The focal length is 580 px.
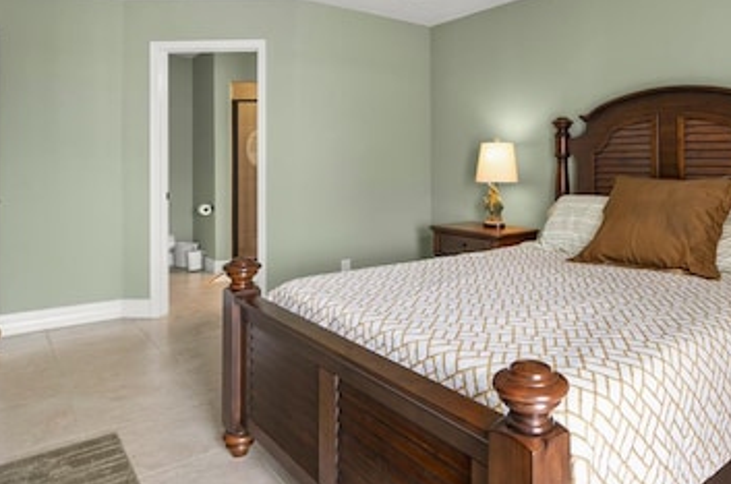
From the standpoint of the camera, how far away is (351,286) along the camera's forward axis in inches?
92.2

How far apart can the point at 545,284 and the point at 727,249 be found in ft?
2.90

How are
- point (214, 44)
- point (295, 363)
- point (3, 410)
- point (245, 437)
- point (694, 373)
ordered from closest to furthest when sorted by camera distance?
point (694, 373)
point (295, 363)
point (245, 437)
point (3, 410)
point (214, 44)

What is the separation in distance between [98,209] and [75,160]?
0.39 metres

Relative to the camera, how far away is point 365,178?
4.73m

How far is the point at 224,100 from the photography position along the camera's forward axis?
6205 mm

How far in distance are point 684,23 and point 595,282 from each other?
176 cm

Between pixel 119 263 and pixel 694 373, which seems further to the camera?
pixel 119 263

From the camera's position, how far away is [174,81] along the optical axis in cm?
672

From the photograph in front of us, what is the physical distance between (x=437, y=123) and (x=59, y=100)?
284 cm

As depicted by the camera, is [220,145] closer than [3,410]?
No

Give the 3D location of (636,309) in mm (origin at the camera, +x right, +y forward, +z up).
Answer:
(899, 1832, -223)

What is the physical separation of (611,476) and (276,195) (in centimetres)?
350

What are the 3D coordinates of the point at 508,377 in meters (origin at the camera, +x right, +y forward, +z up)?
(0.28, 1.14, -0.26)

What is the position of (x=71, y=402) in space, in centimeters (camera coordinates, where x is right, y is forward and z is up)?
(-137, 317, -74)

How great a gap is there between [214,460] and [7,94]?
10.3 ft

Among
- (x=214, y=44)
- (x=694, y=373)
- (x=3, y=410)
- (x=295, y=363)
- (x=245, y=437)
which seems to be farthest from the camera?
(x=214, y=44)

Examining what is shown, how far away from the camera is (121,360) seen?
375cm

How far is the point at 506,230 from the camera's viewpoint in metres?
3.94

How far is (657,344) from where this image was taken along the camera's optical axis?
1474 millimetres

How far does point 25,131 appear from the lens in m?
4.34

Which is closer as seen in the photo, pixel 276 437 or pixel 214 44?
pixel 276 437

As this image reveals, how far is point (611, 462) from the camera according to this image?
124 centimetres
